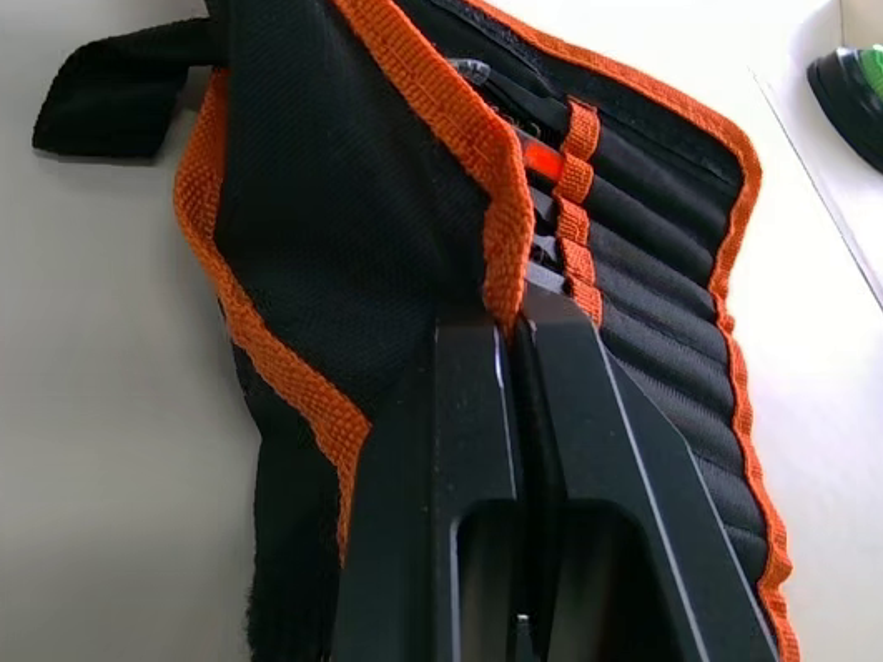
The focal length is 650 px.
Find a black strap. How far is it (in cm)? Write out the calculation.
Position in the image: (110, 100)
Endpoints: (113, 36), (141, 156)
Size in pixels = sqrt((141 - 113)^2 + (156 - 36)^2) = 123 px
Actual size ≈ 2.4 cm
Depth = focal length * actual size / size in pixels = 650 * 2.4 / 123 = 12.7 cm
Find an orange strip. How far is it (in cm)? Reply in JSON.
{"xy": [720, 128], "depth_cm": 20.4}
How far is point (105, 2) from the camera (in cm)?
14.3
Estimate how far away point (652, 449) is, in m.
0.063
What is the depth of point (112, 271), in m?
0.114
